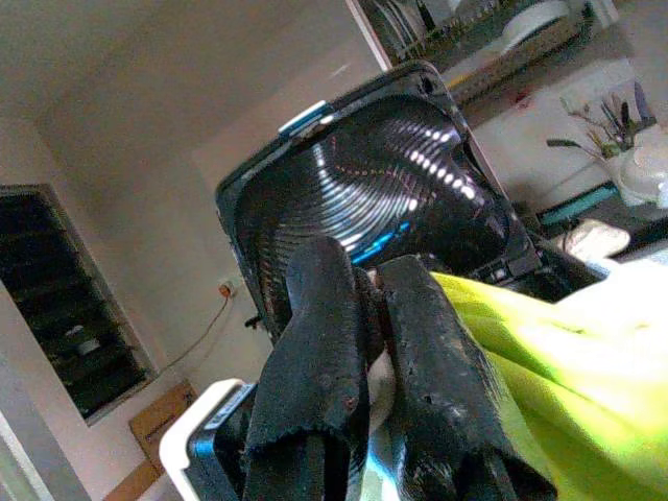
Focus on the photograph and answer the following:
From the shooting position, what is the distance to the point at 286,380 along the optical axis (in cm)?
6.0

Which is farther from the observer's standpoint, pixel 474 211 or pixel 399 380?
pixel 474 211

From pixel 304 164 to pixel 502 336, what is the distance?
0.647 meters

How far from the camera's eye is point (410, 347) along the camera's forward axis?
0.065 m

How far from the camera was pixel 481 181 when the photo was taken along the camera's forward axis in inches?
26.72

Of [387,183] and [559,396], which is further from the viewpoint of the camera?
[387,183]

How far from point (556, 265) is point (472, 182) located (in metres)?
0.181

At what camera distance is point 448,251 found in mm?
698

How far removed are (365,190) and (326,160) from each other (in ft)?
0.278

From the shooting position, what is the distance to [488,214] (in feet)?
2.212

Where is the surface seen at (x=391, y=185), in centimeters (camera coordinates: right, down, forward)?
(10.1, -9.8, 70.0)

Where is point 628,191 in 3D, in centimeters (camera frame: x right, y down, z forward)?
(80.6, -14.2, 112.5)

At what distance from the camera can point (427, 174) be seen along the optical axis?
688 mm

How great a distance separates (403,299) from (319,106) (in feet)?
2.209

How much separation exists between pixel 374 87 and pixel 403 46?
719 millimetres

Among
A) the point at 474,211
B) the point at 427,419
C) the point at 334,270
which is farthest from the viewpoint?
the point at 474,211

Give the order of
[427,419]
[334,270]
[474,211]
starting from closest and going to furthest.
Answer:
[427,419] < [334,270] < [474,211]

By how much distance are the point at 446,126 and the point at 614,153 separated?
45.01 inches

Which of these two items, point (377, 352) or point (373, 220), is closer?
point (377, 352)

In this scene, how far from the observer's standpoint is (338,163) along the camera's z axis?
2.339 ft

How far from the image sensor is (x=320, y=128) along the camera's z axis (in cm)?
70.6

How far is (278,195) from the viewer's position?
0.729 meters

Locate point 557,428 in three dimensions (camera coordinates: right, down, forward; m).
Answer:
(0.046, 0.038, 0.085)
